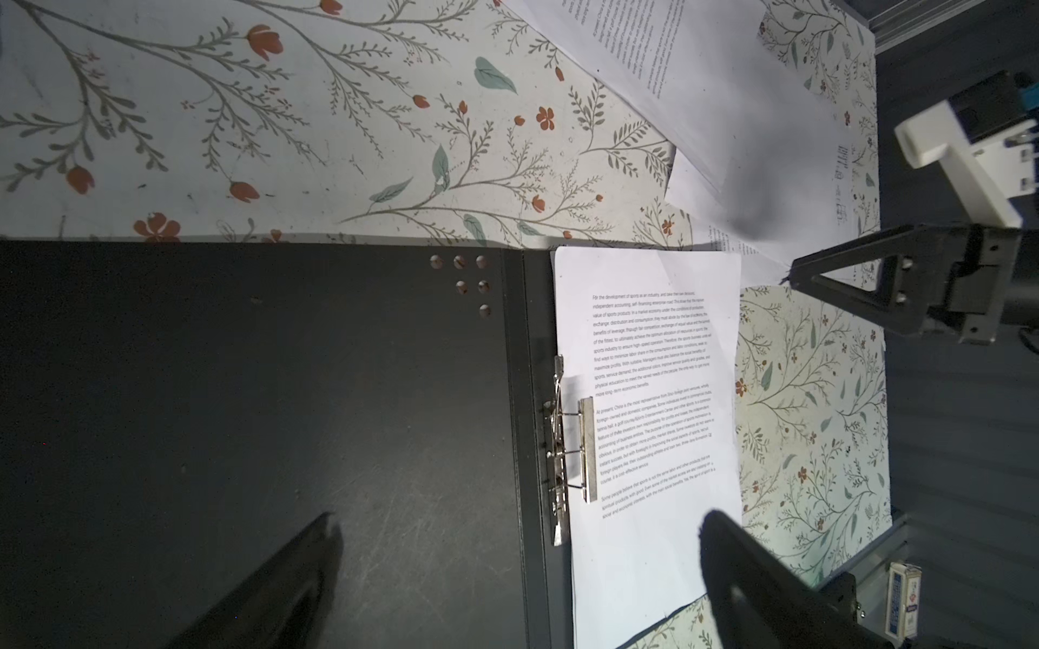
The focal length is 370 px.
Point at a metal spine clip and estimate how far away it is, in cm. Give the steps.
Location: (586, 406)
Edges: (547, 451), (594, 449)
Apparent size = sqrt((594 - 547)^2 + (451 - 449)^2) = 47 px
True size ≈ 3.3 cm
Distance from the camera = focal length * true size / apparent size = 370 * 3.3 / 47 = 26.0 cm
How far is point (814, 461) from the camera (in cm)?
45.2
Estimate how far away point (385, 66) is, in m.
0.216
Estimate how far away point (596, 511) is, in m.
0.281
